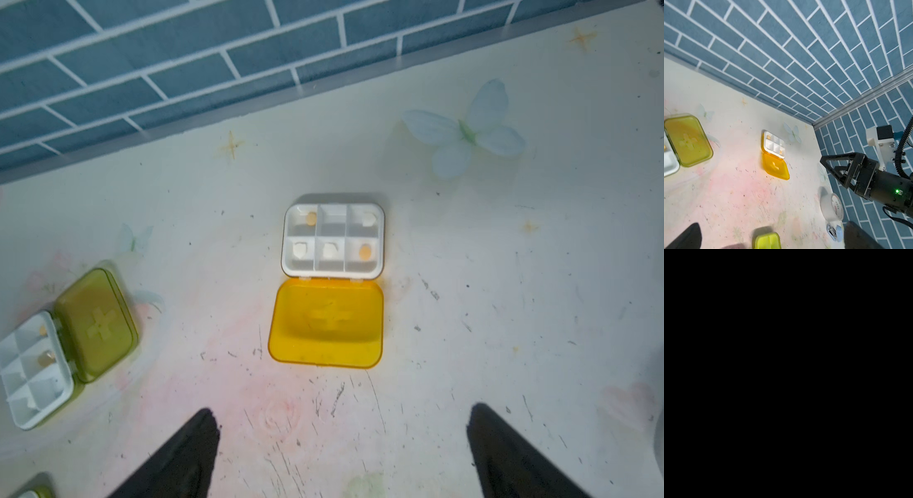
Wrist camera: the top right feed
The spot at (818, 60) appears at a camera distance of 0.525 m.
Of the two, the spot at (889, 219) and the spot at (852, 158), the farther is the spot at (889, 219).
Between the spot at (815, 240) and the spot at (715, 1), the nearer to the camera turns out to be the spot at (715, 1).
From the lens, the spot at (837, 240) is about 0.553 m away.
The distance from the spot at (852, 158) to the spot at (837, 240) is 0.455 m.
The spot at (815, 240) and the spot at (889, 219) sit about 0.335 m from each other.
